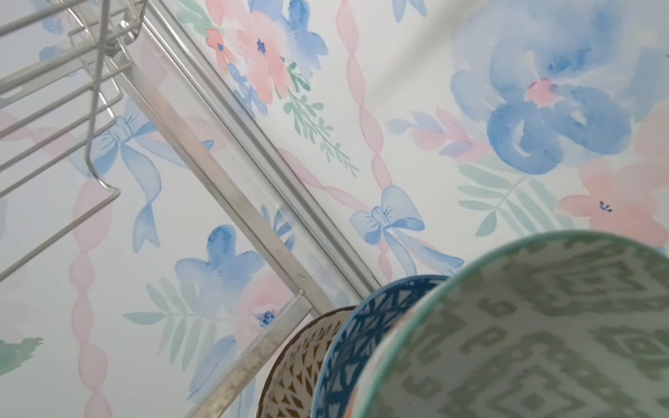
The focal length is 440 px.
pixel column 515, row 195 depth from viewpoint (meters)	0.383
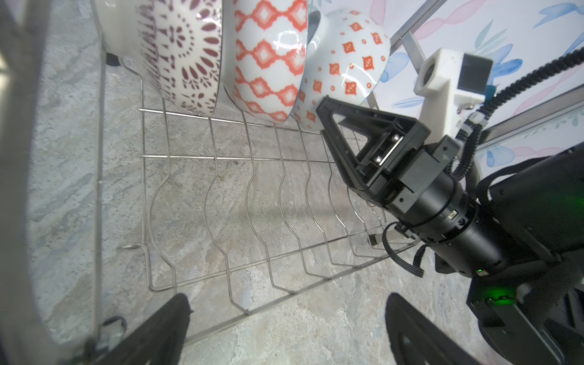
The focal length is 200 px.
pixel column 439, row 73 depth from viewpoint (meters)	0.174
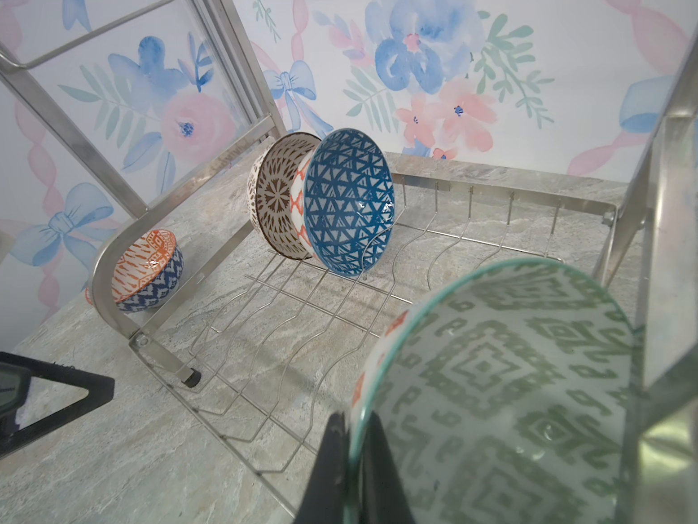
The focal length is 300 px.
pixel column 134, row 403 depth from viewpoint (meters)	0.320
